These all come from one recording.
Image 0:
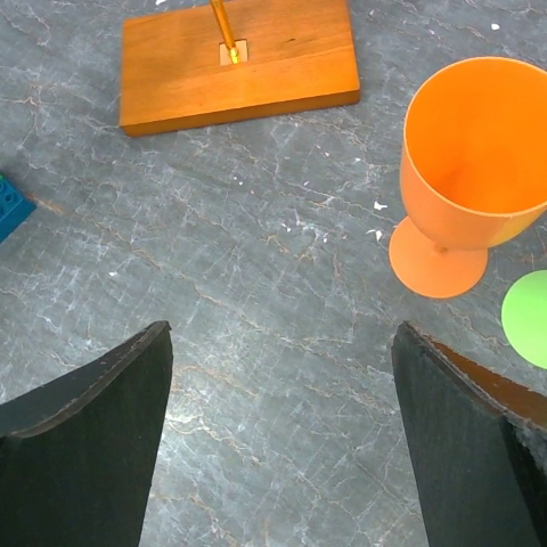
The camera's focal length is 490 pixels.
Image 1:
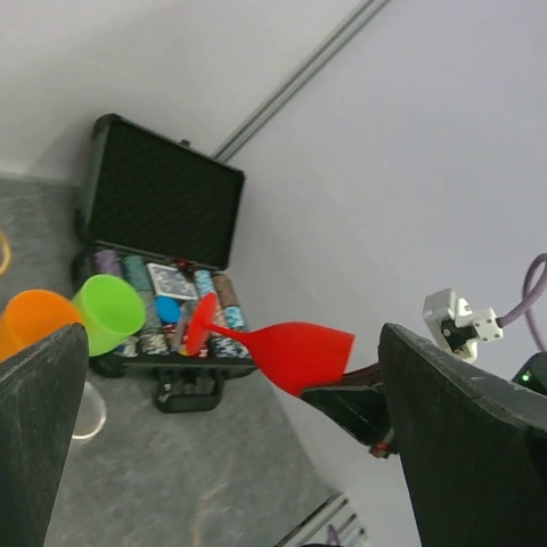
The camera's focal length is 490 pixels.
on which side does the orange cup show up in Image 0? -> right
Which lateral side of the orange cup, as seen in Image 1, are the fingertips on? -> right
